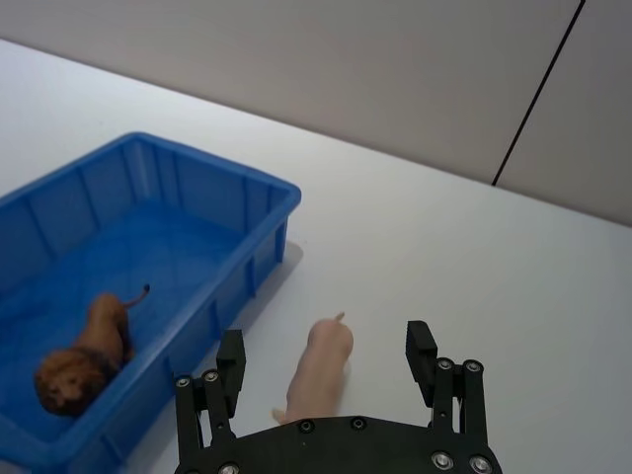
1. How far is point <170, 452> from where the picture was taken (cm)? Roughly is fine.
23
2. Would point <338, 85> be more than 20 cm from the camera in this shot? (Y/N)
Y
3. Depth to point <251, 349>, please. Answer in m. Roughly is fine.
0.29
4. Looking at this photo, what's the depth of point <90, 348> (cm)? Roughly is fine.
21
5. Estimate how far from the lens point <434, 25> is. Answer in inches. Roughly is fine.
17
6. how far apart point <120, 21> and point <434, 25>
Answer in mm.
464
